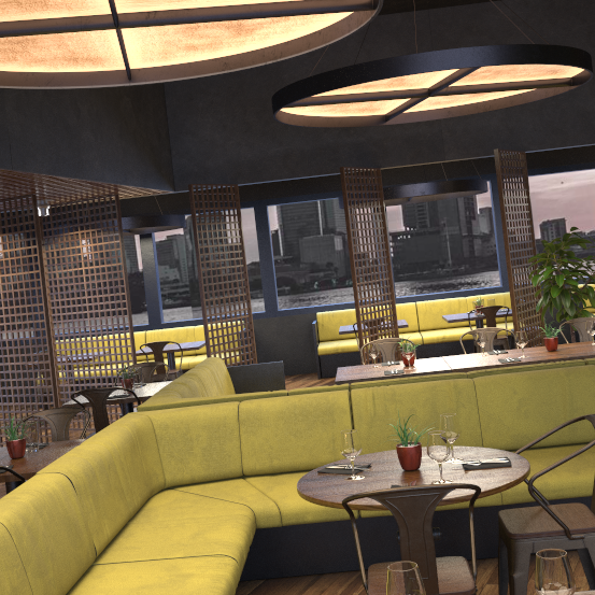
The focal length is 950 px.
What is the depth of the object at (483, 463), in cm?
414.0
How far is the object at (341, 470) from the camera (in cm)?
432.5
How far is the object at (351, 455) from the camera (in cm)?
415.2
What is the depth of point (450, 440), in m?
4.23
